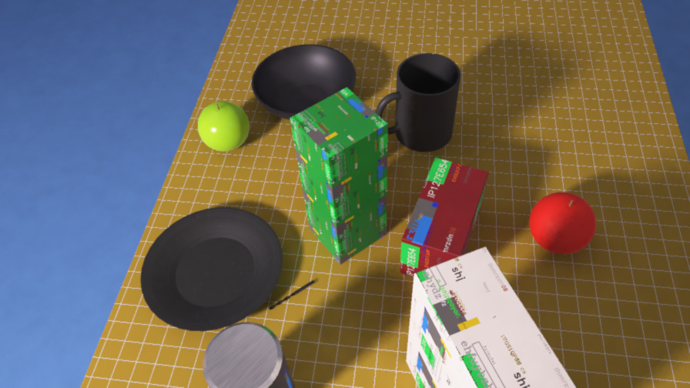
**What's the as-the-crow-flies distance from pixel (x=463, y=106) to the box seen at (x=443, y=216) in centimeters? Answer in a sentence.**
My estimate is 27 cm.

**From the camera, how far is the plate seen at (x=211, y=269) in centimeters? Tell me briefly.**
Roughly 71 cm.

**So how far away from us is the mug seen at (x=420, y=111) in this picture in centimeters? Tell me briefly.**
Somewhere near 75 cm.

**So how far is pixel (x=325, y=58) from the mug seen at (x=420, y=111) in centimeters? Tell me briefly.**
Just about 23 cm.

